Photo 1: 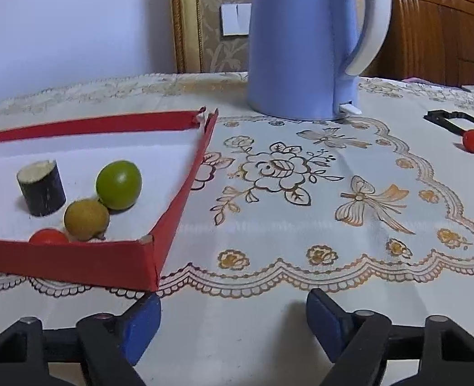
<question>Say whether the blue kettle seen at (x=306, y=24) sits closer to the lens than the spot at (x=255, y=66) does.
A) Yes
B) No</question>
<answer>A</answer>
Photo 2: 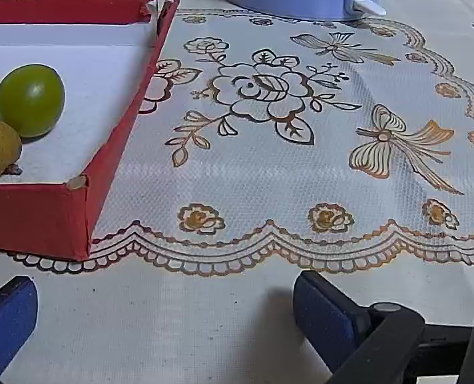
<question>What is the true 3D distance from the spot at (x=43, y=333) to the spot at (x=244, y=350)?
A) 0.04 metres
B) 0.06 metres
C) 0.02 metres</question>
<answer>B</answer>
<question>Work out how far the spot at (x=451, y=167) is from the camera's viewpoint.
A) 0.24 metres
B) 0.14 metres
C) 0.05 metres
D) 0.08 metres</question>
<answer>A</answer>
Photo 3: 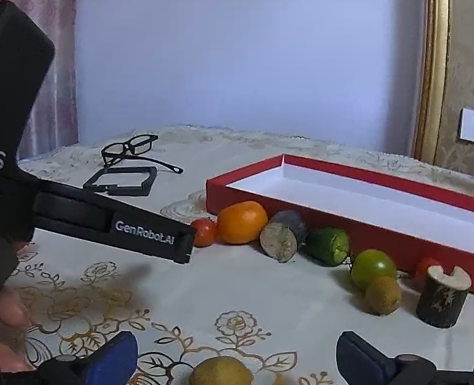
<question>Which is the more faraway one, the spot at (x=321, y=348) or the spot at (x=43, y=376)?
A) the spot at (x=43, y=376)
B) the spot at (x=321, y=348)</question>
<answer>B</answer>
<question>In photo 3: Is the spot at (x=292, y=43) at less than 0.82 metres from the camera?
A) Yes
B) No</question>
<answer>B</answer>
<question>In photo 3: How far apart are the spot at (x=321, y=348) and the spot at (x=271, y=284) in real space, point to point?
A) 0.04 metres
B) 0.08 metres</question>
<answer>B</answer>
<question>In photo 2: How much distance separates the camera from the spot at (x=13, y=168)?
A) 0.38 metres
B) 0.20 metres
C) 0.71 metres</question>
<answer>B</answer>
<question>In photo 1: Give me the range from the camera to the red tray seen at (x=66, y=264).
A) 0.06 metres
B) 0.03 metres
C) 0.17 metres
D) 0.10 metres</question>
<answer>C</answer>
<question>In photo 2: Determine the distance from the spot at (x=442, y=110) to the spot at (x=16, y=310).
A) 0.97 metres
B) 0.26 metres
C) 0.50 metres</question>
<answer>B</answer>
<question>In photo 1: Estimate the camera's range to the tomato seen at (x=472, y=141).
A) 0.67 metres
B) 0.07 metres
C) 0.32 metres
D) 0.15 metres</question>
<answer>C</answer>
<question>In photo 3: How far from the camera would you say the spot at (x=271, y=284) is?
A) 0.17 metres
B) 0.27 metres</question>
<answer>B</answer>
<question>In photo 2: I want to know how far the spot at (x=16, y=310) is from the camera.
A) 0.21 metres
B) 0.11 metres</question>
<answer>B</answer>
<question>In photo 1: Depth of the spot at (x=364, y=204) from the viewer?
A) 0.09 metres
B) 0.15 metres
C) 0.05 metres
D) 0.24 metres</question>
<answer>D</answer>
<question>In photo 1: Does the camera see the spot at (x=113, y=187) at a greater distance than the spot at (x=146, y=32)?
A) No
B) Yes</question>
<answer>A</answer>
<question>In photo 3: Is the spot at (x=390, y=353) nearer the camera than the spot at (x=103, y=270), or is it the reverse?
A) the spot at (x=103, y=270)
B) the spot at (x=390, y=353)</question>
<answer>B</answer>
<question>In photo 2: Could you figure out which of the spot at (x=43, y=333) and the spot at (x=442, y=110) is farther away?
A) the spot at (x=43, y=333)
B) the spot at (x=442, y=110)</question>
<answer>B</answer>
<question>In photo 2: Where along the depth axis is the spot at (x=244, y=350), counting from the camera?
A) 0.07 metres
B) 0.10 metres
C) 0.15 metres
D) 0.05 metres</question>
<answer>C</answer>
